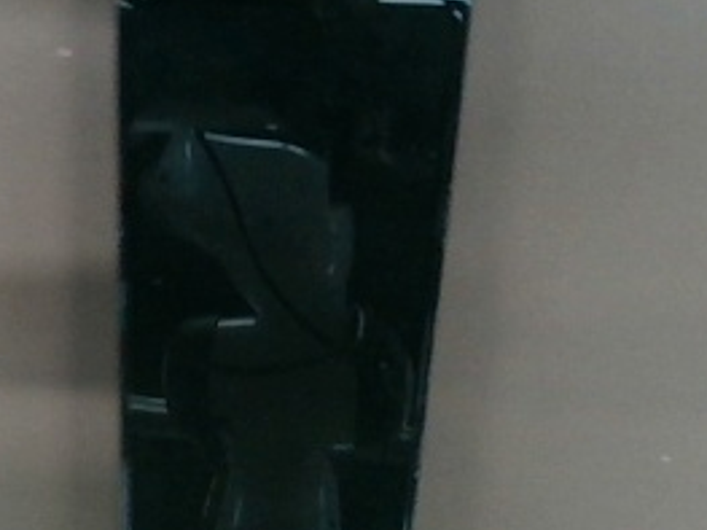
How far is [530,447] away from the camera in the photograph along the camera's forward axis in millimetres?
268

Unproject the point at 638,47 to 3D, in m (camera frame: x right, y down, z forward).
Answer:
(0.059, -0.046, 0.225)

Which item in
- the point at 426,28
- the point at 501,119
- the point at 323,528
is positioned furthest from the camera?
the point at 323,528

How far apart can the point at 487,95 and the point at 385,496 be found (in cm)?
9.6

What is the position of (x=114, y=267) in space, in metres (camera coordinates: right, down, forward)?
(-0.055, 0.001, 0.234)

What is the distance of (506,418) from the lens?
26.3cm

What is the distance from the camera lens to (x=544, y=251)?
0.801 ft

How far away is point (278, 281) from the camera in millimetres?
225

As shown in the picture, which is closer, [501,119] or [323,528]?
[501,119]

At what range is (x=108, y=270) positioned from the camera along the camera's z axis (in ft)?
0.767

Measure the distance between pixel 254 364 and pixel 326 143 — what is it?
5.3 centimetres

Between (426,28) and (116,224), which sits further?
(116,224)

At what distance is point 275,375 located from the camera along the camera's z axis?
0.769ft

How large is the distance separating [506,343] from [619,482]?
51 mm

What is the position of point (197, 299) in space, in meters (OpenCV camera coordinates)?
(-0.034, 0.008, 0.225)

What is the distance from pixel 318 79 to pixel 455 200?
4.7 centimetres

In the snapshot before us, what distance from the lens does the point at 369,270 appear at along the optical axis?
225 mm

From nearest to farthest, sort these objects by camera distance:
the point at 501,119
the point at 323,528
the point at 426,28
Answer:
the point at 426,28 → the point at 501,119 → the point at 323,528

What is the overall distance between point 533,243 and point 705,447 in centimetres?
7.3

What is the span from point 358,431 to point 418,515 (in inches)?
1.66

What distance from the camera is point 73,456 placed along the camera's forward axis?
255 mm

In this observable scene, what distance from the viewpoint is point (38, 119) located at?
0.709 feet
